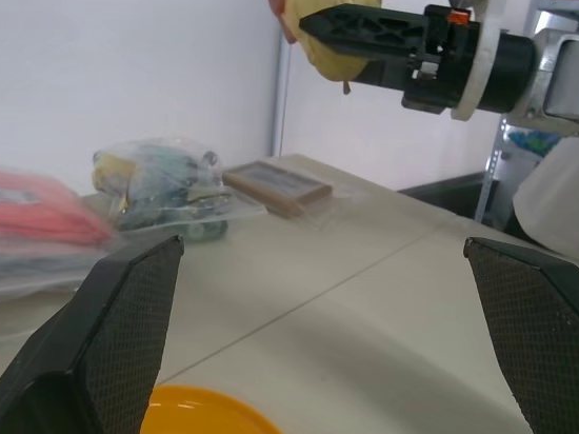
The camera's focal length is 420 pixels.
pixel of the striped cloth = Striped cloth not visible
flat brown box position in the image = (278, 184)
